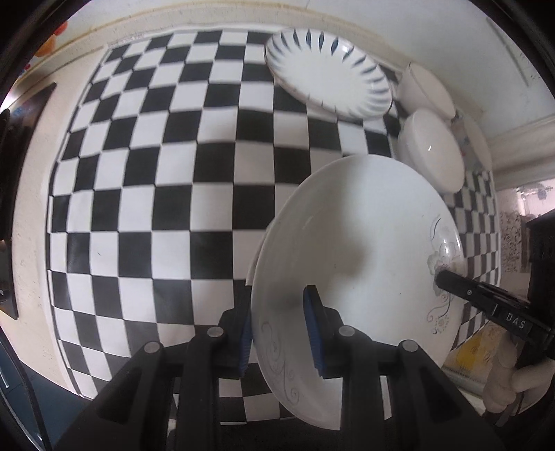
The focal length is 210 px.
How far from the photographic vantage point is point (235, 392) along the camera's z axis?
0.189m

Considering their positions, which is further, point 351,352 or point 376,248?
point 376,248

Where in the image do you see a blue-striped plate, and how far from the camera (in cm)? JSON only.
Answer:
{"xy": [330, 72], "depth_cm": 23.2}

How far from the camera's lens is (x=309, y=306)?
100 millimetres

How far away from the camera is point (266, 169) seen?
8.26 inches

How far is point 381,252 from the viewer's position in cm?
16.4

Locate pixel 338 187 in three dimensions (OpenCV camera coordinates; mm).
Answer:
(40, -33, 141)

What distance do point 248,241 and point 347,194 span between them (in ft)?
0.336

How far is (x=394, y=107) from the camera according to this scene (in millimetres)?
257

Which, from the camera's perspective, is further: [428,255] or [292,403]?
[428,255]

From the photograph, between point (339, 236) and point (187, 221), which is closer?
point (339, 236)

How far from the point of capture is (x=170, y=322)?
181mm

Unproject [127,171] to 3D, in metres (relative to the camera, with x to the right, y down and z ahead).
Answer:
(-0.161, -0.067, 0.176)

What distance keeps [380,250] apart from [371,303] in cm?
4.4

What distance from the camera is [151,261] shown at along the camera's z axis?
18.0 centimetres

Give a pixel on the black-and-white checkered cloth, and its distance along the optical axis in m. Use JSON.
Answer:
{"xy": [156, 173], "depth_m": 0.184}

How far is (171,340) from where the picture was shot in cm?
18.0

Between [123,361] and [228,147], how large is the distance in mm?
269

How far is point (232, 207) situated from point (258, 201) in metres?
0.027
